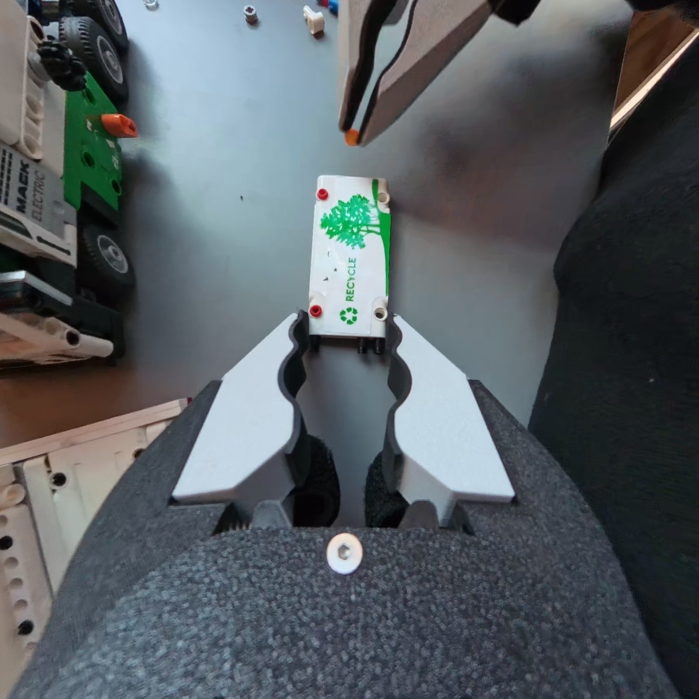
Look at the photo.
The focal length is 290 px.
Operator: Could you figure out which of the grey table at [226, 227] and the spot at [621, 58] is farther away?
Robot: The spot at [621, 58]
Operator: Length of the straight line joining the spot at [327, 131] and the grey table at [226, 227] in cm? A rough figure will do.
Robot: 8 centimeters
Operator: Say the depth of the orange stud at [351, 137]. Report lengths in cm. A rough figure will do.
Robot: 15 centimeters
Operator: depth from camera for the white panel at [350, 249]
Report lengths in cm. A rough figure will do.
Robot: 15 centimeters
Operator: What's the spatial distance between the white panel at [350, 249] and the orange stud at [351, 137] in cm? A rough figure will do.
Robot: 6 centimeters
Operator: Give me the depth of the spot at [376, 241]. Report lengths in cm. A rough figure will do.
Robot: 15 centimeters
